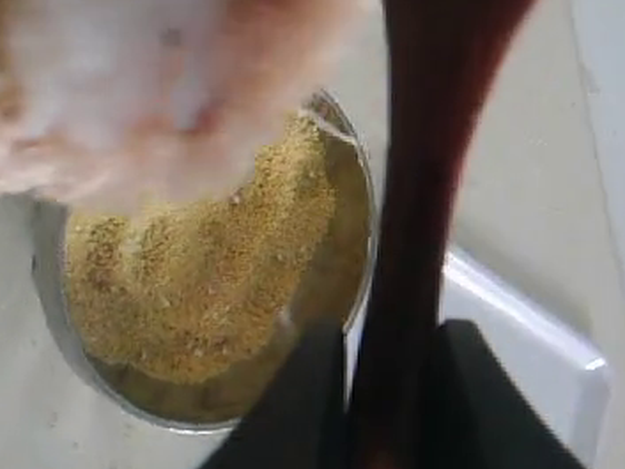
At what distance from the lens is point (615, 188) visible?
1.963ft

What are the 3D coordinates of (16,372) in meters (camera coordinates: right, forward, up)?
(-0.111, 0.350, -0.051)

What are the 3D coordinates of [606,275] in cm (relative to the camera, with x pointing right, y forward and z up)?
(20.8, 60.8, -2.9)

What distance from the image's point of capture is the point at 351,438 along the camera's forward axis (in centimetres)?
10.6

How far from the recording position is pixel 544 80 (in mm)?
545

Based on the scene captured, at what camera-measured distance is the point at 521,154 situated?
53.6 centimetres

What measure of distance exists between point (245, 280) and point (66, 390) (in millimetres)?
80

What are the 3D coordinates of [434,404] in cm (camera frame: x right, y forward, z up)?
(1.4, 10.4, -2.0)

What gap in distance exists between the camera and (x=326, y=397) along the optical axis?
9.5 cm

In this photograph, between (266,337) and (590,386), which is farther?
(590,386)

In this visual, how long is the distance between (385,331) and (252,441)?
0.077 feet

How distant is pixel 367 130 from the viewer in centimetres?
44.9

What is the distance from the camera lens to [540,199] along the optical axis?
0.551 meters

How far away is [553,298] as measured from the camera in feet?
1.853

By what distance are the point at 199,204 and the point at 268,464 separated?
26.1 cm

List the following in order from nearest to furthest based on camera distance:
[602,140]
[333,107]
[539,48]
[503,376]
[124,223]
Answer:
[503,376], [124,223], [333,107], [539,48], [602,140]

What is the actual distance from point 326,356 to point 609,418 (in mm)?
548

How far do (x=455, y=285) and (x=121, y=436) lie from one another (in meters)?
0.206

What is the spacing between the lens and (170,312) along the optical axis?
0.345 m

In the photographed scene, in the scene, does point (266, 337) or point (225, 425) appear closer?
point (225, 425)

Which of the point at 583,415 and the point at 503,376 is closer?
the point at 503,376

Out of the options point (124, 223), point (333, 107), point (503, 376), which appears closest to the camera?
point (503, 376)

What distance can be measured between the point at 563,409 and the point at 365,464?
0.505 metres
